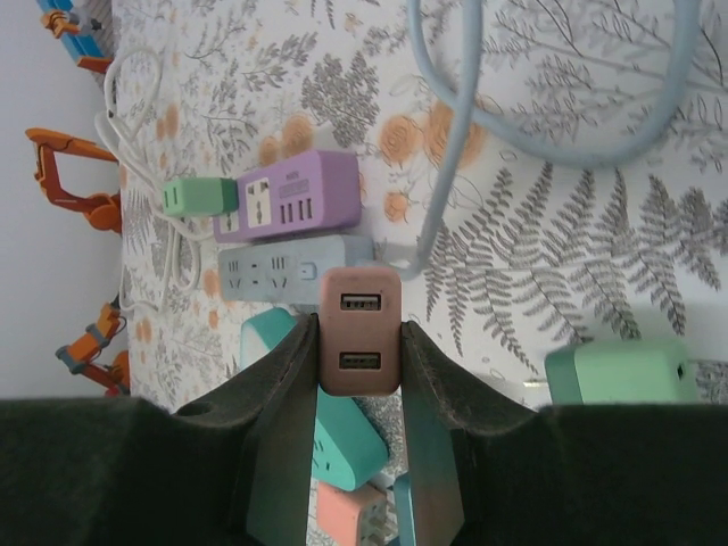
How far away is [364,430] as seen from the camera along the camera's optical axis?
283 mm

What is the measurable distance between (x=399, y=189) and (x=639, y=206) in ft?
0.428

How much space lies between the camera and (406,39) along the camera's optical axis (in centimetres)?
25.7

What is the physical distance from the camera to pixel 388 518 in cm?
29.6

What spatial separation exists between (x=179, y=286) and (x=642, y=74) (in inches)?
19.98

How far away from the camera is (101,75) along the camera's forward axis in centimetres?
72.1

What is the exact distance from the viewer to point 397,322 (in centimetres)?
13.9

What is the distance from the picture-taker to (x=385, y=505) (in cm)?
29.5

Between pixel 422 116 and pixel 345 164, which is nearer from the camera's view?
pixel 422 116

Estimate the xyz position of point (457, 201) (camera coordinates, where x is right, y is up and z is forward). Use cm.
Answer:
(4.9, 3.7, 24.0)

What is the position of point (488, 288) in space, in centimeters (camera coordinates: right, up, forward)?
(6.3, -0.9, 23.0)

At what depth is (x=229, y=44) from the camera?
41.0cm

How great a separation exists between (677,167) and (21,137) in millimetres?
816

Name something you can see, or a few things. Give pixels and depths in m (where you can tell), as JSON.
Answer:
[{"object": "pink plug", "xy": [360, 341], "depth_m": 0.139}, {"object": "pale blue cable", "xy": [463, 120]}]

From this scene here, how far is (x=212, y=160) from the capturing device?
454 millimetres

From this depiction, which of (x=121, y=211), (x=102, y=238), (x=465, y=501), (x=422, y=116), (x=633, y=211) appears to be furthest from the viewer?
(x=102, y=238)

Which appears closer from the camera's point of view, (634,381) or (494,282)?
(634,381)
